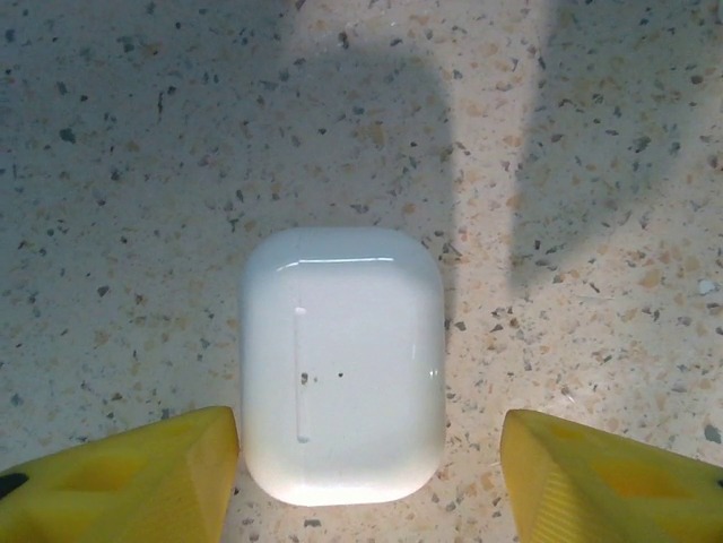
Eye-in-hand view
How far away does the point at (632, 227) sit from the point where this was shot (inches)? 4.2 in
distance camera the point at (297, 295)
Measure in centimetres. 8.7 cm
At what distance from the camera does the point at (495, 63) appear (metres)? 0.107 m
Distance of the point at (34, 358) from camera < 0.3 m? yep
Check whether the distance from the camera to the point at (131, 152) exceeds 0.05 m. yep
